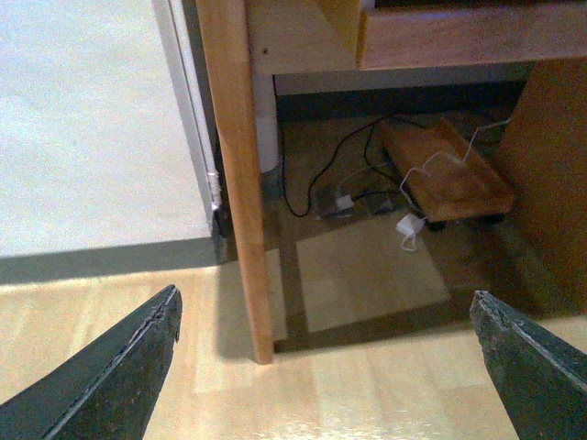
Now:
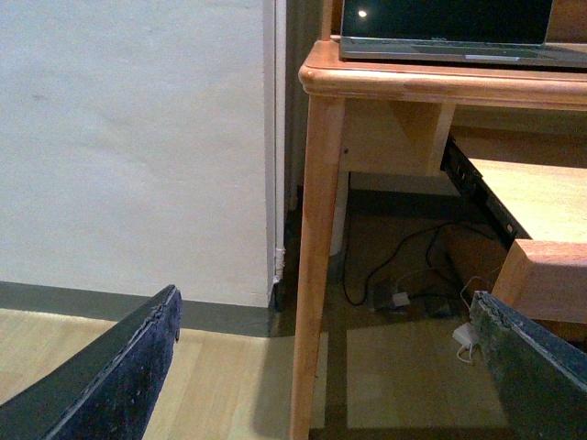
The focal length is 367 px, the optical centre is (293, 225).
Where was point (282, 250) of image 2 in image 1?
[214, 174]
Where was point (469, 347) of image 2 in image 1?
[412, 236]
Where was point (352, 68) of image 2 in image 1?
out of view
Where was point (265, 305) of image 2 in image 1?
[208, 234]
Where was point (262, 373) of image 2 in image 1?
[219, 300]
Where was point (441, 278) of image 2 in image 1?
[380, 175]
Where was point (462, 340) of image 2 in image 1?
[405, 231]
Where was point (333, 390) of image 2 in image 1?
[291, 301]
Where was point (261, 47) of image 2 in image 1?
out of view
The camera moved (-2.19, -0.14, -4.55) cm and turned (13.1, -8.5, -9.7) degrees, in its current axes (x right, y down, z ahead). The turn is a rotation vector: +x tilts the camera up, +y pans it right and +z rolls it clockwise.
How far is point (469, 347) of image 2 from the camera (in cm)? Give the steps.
Match in image 1: (412, 236)
Lens distortion: small
Without the rotation = (412, 236) rotated by (-13.1, 8.5, 9.7) degrees = (471, 353)
Shift in y = 353 - 347 = 6 px, too small to triangulate
Estimated depth: about 101.2 cm
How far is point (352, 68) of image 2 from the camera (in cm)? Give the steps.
Match in image 1: out of view, so can't triangulate
Estimated depth: about 35.5 cm
